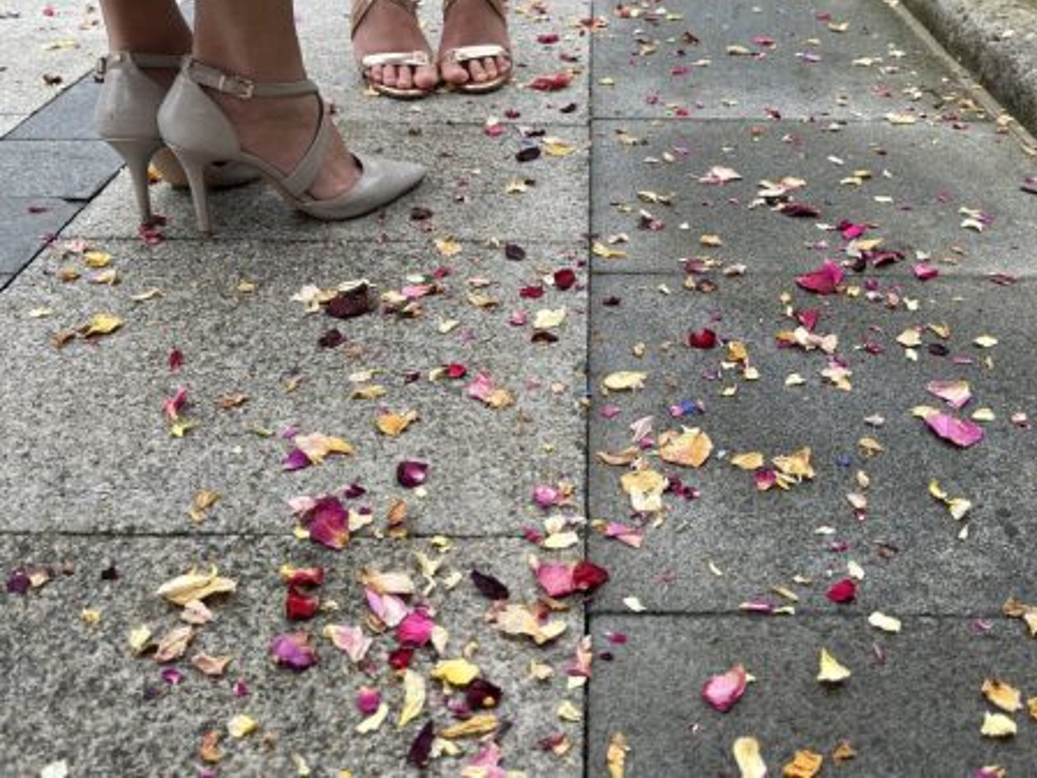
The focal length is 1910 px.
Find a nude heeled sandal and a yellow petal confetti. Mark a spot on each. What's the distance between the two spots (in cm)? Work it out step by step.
Nude heeled sandal: pixel (222, 141), depth ≈ 161.8 cm
Yellow petal confetti: pixel (195, 587), depth ≈ 127.4 cm
Offset in the image plane ≈ 31.1 cm
Depth offset = 161.8 - 127.4 = 34.4 cm
Straight-line distance = √(offset in the image plane² + depth offset²) = √(31.1² + 34.4²) = 46.4 cm
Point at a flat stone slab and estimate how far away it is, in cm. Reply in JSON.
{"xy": [844, 183], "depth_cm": 177.0}
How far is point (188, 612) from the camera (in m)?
1.26
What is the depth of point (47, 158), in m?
1.82
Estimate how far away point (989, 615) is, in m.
1.27
